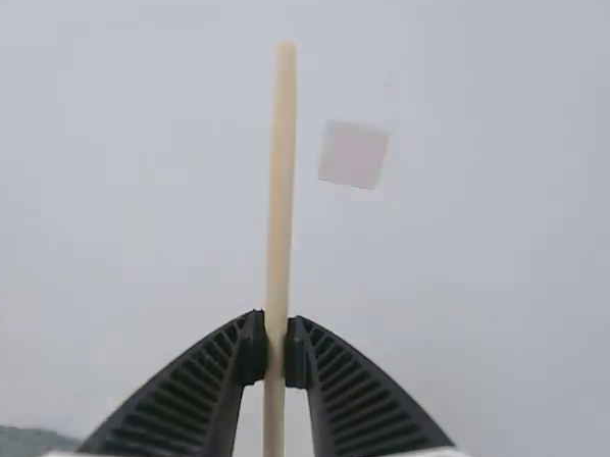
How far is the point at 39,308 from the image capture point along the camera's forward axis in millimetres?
510

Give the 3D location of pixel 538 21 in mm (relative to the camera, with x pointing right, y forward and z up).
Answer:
(204, 403, 181)

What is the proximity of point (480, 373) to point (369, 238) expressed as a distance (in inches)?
7.18

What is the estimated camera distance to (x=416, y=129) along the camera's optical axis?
42.9 cm

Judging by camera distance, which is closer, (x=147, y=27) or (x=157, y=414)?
(x=157, y=414)

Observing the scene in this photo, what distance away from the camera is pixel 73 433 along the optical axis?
21.28 inches

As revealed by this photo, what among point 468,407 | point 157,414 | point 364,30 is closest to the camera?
point 157,414

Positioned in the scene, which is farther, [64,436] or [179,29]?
[64,436]

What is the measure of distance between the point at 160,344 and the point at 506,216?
38.0 cm

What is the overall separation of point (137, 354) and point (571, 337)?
45.4 cm

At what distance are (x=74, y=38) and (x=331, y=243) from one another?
314 mm

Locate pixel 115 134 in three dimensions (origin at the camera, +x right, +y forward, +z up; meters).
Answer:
(-0.187, 0.461, 0.093)

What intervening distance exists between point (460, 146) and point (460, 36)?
9.6 centimetres

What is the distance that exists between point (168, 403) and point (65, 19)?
0.468m

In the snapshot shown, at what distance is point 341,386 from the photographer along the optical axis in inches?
3.75

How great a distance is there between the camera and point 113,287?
1.622ft

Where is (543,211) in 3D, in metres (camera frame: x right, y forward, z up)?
(0.224, 0.431, 0.016)

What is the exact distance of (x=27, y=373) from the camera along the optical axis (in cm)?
53.0

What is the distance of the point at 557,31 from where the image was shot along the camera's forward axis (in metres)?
0.402

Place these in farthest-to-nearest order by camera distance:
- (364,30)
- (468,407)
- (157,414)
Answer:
1. (468,407)
2. (364,30)
3. (157,414)

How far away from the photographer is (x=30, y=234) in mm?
492

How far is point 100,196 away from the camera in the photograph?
1.559 ft
